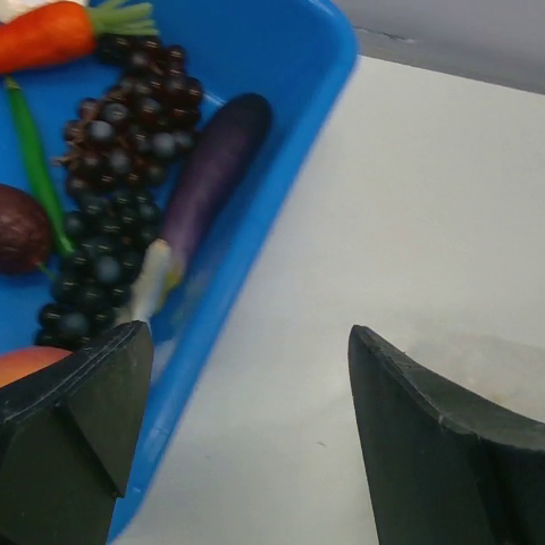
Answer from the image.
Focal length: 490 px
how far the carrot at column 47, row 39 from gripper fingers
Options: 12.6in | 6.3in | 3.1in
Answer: 12.6in
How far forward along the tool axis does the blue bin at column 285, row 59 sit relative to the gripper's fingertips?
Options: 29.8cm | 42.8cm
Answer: 29.8cm
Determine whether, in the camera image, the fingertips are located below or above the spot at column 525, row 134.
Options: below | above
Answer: below
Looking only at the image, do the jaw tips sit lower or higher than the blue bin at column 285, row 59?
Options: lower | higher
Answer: lower
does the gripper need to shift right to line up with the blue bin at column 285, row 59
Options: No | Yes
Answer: Yes
